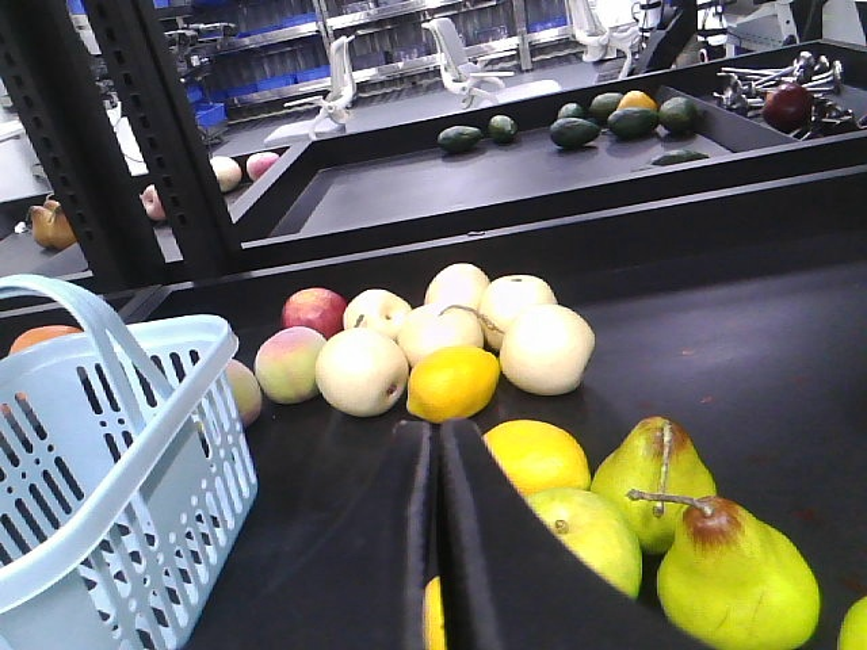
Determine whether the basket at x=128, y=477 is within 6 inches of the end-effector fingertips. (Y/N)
N

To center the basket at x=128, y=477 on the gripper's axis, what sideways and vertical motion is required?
left: 6.2 inches and down: 5.6 inches

